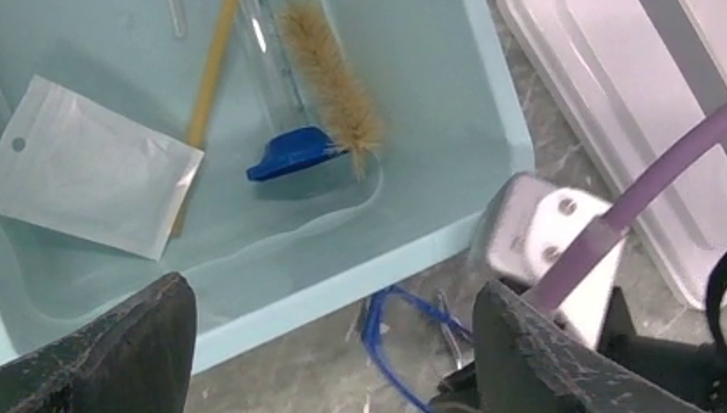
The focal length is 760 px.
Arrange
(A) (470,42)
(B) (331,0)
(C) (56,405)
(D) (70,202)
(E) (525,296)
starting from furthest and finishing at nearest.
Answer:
(B) (331,0)
(D) (70,202)
(A) (470,42)
(E) (525,296)
(C) (56,405)

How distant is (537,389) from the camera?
96 mm

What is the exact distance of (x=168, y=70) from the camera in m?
0.385

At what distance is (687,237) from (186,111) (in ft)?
1.146

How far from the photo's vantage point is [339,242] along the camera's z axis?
12.75 inches

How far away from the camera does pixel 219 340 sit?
24.7 cm

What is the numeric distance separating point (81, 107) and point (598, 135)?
1.056ft

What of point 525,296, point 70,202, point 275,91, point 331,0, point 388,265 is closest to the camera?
point 525,296

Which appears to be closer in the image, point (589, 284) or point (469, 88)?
point (589, 284)

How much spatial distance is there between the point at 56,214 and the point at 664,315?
401 mm

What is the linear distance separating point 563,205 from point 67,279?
0.239 m

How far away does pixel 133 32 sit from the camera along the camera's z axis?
1.242 ft

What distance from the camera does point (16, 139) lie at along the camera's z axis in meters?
0.309

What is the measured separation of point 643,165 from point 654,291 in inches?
3.50

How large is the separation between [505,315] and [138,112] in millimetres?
300

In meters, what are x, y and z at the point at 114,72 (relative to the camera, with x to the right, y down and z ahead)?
(-0.124, -0.067, 0.375)

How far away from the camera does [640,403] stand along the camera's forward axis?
8.6 cm

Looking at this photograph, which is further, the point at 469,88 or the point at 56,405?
the point at 469,88

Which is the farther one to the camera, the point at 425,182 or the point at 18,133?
the point at 425,182

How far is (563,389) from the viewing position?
0.090 m

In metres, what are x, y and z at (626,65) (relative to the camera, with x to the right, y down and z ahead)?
(0.175, -0.094, 0.500)

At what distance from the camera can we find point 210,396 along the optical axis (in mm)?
390

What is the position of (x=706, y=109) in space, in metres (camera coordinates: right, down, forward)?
(0.242, -0.068, 0.529)
